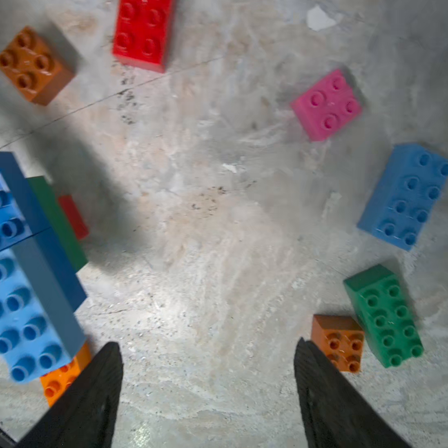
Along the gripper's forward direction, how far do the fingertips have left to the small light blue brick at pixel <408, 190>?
roughly 0.107 m
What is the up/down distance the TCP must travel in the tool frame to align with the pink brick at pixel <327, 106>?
up: 0.059 m
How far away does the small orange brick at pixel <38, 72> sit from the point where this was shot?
roughly 0.177 m
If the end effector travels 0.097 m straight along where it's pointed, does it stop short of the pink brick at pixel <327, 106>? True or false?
true
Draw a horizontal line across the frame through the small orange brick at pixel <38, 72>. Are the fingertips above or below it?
below
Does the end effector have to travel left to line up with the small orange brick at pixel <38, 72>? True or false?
true
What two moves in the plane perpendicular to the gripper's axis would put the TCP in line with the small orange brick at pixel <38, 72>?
left: 0.106 m; up: 0.077 m
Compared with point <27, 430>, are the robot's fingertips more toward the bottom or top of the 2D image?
top
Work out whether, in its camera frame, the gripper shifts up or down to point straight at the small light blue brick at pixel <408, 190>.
up
